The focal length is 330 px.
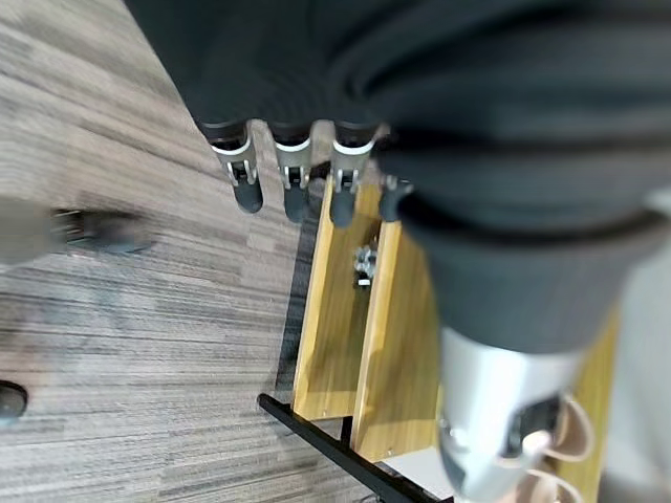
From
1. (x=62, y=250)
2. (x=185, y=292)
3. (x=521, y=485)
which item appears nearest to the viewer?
(x=521, y=485)

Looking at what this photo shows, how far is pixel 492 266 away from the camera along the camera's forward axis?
5.9 cm

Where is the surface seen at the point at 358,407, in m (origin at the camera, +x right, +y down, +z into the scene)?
(0.025, 0.220, 0.530)

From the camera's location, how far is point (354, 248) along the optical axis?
2.375 ft

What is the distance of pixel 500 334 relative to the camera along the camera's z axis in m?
0.069

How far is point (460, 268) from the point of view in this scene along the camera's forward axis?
0.064m

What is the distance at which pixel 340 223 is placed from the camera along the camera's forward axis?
0.626 feet

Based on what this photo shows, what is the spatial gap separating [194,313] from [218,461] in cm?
31.1

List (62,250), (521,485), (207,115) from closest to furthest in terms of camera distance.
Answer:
(207,115) < (521,485) < (62,250)

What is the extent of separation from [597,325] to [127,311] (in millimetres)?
643

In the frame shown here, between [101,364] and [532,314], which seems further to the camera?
[101,364]

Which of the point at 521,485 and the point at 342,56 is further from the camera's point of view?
the point at 521,485

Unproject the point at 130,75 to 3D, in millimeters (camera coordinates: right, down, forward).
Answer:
(-354, -327, 542)

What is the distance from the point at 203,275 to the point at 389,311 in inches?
14.22

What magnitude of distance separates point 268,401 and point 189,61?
71.3cm

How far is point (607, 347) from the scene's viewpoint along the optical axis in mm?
471

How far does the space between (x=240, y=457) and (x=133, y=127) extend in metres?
0.669

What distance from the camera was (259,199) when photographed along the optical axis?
194 mm

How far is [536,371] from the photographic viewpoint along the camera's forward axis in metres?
0.073

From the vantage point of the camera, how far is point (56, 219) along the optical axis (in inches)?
18.76

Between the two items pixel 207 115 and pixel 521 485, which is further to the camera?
pixel 521 485

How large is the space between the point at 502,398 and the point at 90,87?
692 mm

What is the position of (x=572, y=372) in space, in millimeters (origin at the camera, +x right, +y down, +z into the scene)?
(56, 25, 80)
